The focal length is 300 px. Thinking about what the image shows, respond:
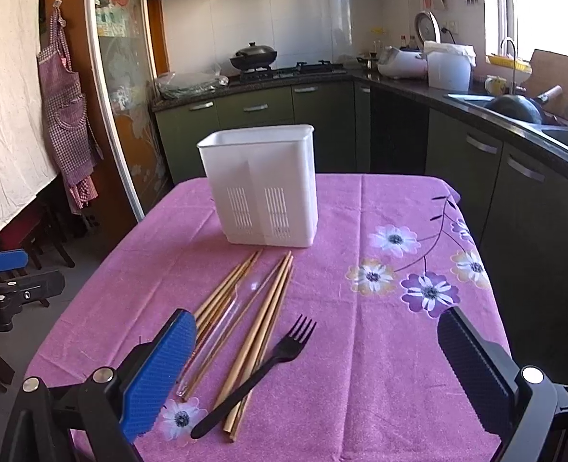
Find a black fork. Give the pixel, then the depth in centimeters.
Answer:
[267, 366], 26.5 centimeters

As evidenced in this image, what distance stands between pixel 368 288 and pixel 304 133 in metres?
0.211

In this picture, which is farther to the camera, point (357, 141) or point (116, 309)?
point (357, 141)

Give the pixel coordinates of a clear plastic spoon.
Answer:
(224,328)

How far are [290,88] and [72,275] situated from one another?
1871 millimetres

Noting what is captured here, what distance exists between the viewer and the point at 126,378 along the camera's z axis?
72 mm

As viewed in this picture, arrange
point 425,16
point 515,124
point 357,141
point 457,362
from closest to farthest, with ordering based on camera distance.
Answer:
point 457,362 < point 515,124 < point 425,16 < point 357,141

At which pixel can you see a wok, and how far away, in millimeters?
(254, 54), 1655 millimeters

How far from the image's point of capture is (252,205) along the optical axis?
1.289ft

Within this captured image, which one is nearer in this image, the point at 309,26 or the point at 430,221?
the point at 430,221

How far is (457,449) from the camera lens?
0.535ft

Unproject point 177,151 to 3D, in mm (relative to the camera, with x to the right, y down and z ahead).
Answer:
(-704, -513, 1817)

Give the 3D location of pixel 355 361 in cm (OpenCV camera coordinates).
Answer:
(6.7, 12.6, 26.1)

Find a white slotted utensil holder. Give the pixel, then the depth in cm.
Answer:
[263, 186], 36.8 cm

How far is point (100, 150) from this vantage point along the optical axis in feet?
3.945

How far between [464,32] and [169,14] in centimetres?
204.7

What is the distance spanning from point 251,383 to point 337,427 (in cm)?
9.0

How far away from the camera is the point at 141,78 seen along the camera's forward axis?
59.02 inches

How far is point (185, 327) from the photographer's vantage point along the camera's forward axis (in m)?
0.107

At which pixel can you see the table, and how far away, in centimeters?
(388,395), 22.5 centimeters

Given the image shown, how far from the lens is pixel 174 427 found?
221 mm

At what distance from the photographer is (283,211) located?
15.18 inches
